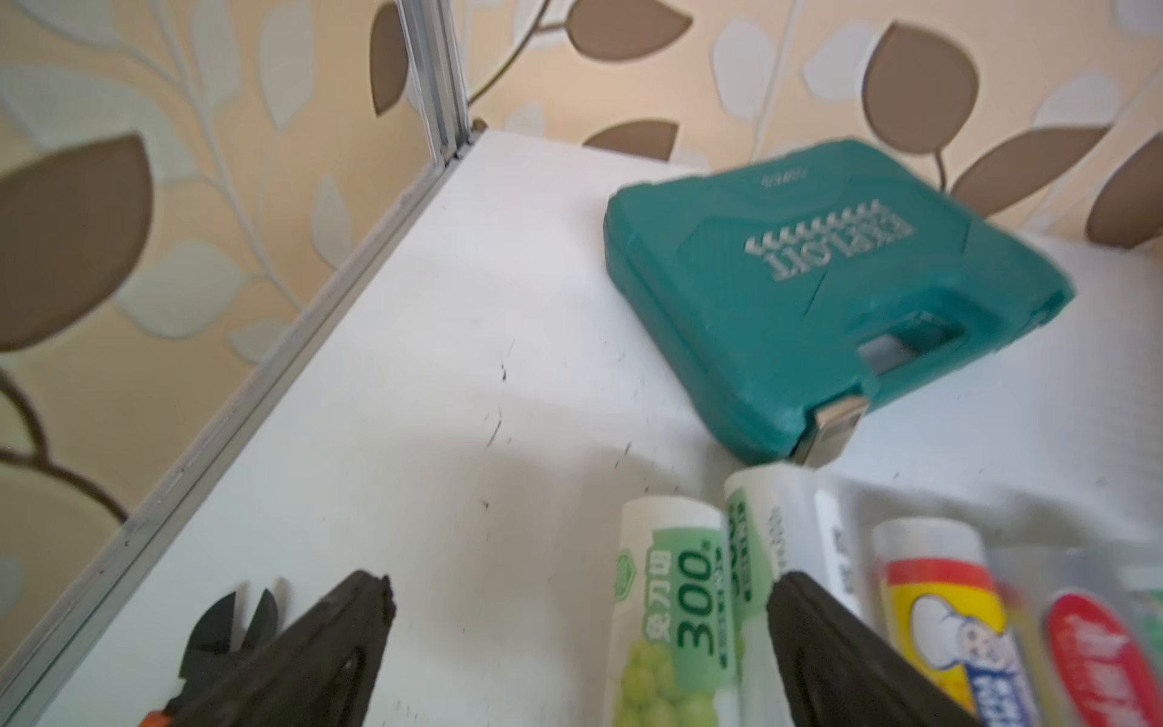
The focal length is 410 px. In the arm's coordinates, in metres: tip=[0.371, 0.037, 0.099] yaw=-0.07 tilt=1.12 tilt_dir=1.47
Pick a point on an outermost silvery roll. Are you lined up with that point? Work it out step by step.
Outermost silvery roll: at (673, 567)
Where the gripper would land if it went straight down: (565, 638)
Gap right in the image ≈ 0.041 m
Gap up in the image ≈ 0.018 m
Image right, in the arm's axes = (cos(yaw), sin(yaw)) = (cos(-0.07), sin(-0.07)) = (0.998, -0.070)
Image up, in the arm's axes = (-sin(yaw), cos(yaw)) = (0.070, 0.998)
Move = gap right * image right + gap up * image up = 0.041 * (0.998, -0.070) + 0.018 * (0.070, 0.998) = (0.042, 0.015) m
New position = tip + move = (0.371, 0.037) + (0.042, 0.015) = (0.413, 0.052) m
Distance to move = sqrt(0.042^2 + 0.015^2) = 0.045 m
Lined up (within 0.02 m)? 0.045 >= 0.02, so no
